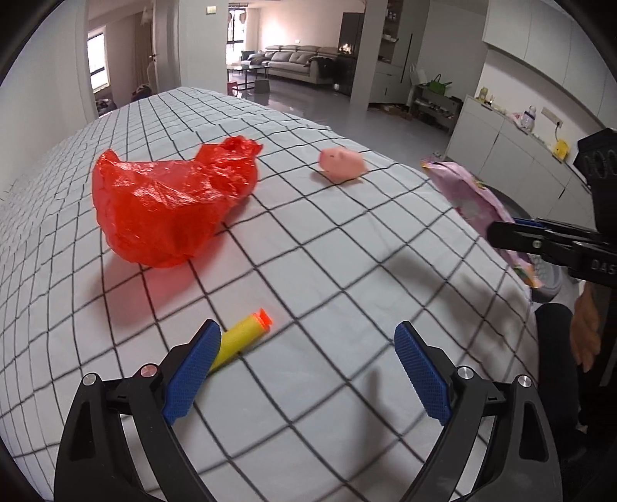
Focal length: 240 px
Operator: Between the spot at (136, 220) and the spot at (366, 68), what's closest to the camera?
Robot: the spot at (136, 220)
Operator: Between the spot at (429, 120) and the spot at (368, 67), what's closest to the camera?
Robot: the spot at (368, 67)
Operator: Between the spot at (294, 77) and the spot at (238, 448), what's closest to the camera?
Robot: the spot at (238, 448)
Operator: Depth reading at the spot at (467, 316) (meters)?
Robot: ~0.15 m
